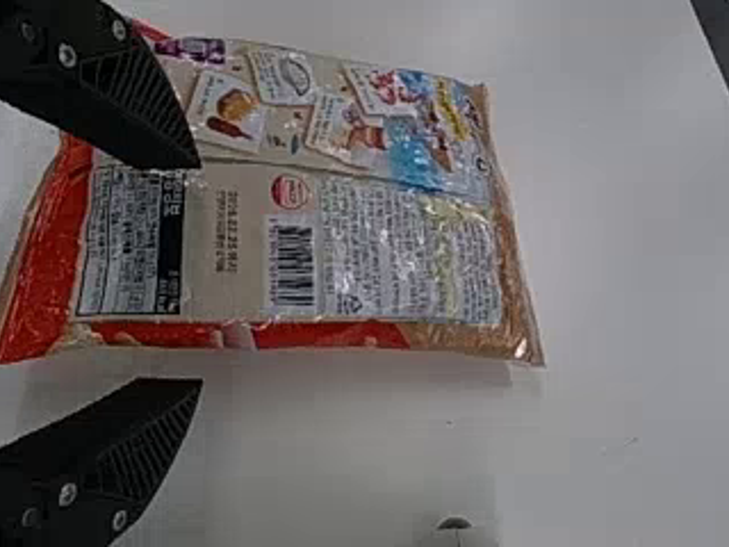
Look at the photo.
Given the spot at (x=415, y=206) and the spot at (x=133, y=245), return the one farther from the camera.
Looking at the spot at (x=415, y=206) and the spot at (x=133, y=245), the one further back is the spot at (x=415, y=206).
Given the spot at (x=187, y=372) and the spot at (x=10, y=290), return the one farther from the camera.
Looking at the spot at (x=187, y=372) and the spot at (x=10, y=290), the one further back is the spot at (x=187, y=372).
Given the spot at (x=711, y=153) and the spot at (x=326, y=313), return the one farther from the camera.
Looking at the spot at (x=711, y=153) and the spot at (x=326, y=313), the one further back is the spot at (x=711, y=153).
Need depth of the spot at (x=623, y=110) from the camera. Answer in m.
The spot at (x=623, y=110) appears at a camera distance of 0.400 metres.
